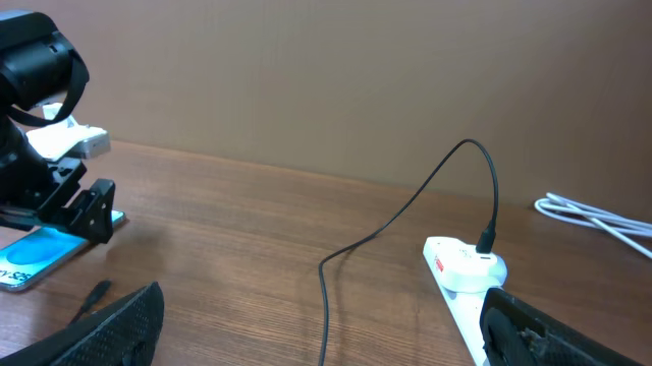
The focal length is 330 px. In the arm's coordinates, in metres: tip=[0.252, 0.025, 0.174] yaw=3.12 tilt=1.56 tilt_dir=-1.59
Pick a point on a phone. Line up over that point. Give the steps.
Phone: pixel (42, 250)
Where the gripper would land: below the picture
Offset right in the picture ≈ -0.287 m
Offset up in the picture ≈ 0.215 m
Picture right, in the arm's axes = (cos(yaw), sin(yaw)) = (cos(3.12), sin(3.12)) = (-1.000, 0.022)
Picture up, in the arm's axes = (-sin(yaw), cos(yaw)) = (-0.022, -1.000)
Move = offset right × picture right + offset up × picture up = -0.287 × (-1.000, 0.022) + 0.215 × (-0.022, -1.000) = (0.282, -0.221) m
Goal = tip + move = (0.252, 0.025) + (0.282, -0.221) = (0.534, -0.196) m
Length of the move = √(0.282² + (-0.221)²) = 0.358 m
Lined up before moving (within 0.02 m)? 0.358 ≥ 0.02, so no
